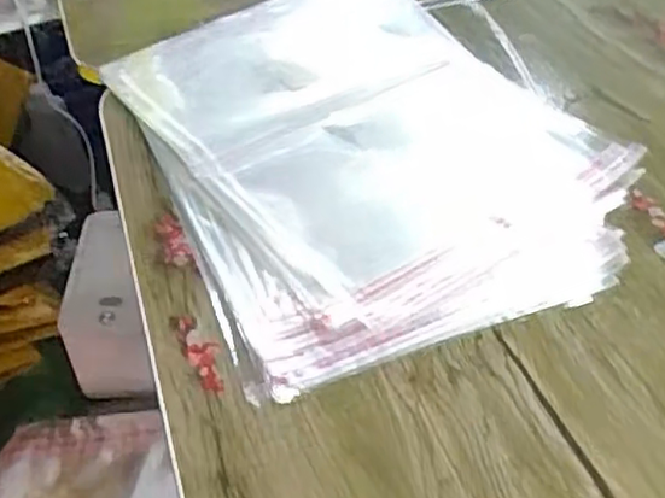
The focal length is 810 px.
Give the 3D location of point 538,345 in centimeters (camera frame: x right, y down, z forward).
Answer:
(13.0, 6.1, 52.3)

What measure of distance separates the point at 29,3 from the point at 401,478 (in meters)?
0.64

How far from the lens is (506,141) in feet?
2.16

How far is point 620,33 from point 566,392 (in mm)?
459

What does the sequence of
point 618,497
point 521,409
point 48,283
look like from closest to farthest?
point 618,497 < point 521,409 < point 48,283

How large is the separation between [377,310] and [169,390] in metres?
0.14

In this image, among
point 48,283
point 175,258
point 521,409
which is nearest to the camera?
point 521,409

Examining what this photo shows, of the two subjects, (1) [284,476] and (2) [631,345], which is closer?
(1) [284,476]

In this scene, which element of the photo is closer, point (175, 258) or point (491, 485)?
point (491, 485)

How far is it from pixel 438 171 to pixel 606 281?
145mm

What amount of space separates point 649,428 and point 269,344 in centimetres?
22.9

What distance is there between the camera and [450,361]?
0.51 m

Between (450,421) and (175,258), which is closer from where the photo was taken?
(450,421)

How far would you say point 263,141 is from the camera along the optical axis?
0.67 metres

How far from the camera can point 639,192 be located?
0.62 m

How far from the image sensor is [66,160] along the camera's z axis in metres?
1.23

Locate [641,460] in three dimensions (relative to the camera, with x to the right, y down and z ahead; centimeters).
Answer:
(17.0, 11.6, 46.3)

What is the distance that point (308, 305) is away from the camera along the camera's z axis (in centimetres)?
53.6

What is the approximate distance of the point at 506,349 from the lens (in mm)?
520

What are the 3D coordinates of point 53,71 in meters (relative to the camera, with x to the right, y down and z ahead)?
(-0.379, -0.241, 1.075)

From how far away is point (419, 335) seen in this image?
0.53 m

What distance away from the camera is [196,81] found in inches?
29.20

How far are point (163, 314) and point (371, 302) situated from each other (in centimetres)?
13.9
